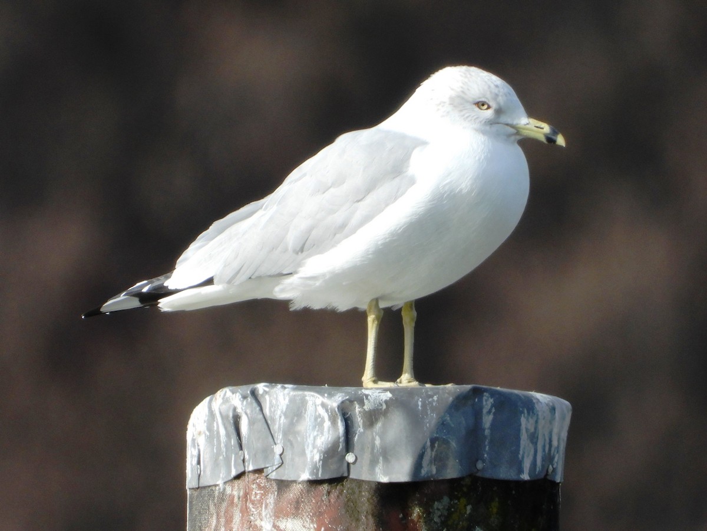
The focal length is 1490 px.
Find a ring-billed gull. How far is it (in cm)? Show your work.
Location: (373, 215)
Edges: (87, 314), (550, 127)
Apparent size = √((550 − 87)² + (314 − 127)²) = 499 px
True size ≈ 41.0 cm
Distance from the camera = focal length × true size / apparent size = 1490 × 41.0 / 499 = 122.4 cm
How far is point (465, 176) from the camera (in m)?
1.17
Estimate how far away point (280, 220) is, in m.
1.26
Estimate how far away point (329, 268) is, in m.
1.21
